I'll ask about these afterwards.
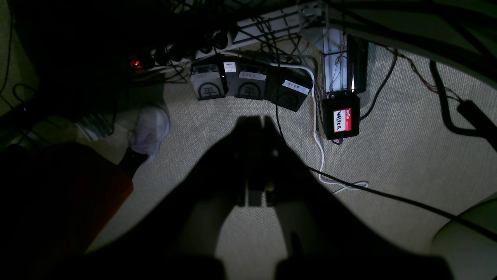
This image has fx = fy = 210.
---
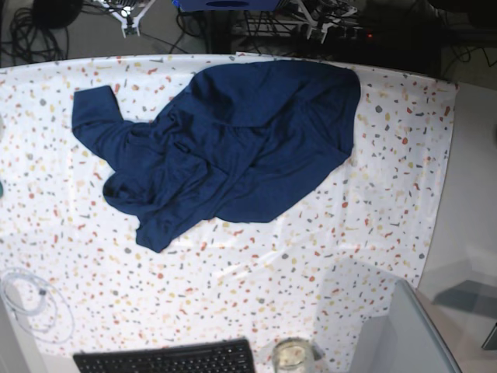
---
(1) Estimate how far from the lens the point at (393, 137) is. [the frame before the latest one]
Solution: 31.0 inches
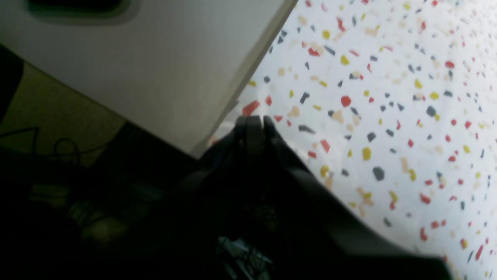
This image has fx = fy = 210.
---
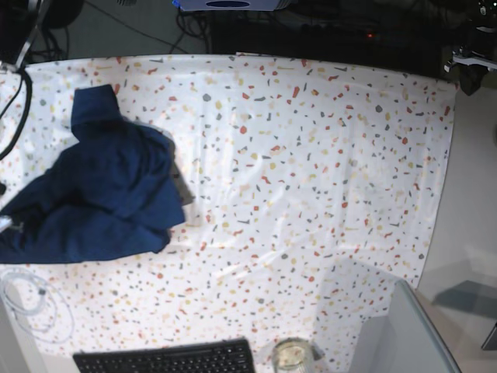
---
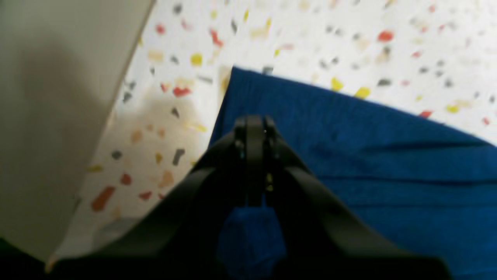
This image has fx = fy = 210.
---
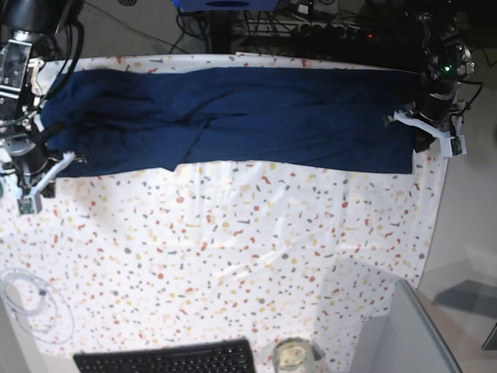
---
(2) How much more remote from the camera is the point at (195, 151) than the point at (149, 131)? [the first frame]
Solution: 4.4 inches
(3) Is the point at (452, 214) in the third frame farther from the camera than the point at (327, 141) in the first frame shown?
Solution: no
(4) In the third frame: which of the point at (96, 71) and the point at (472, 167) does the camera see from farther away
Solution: the point at (472, 167)
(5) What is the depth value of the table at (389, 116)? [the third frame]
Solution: 9.5 inches
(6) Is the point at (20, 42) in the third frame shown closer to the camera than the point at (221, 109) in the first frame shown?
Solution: yes
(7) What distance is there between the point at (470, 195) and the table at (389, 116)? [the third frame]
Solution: 5.1 inches
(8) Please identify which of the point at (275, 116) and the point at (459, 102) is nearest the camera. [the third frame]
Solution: the point at (275, 116)
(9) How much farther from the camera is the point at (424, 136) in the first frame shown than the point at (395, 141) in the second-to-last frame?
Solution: 23.6 inches
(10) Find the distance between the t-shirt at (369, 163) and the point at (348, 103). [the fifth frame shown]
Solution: 2.2 inches
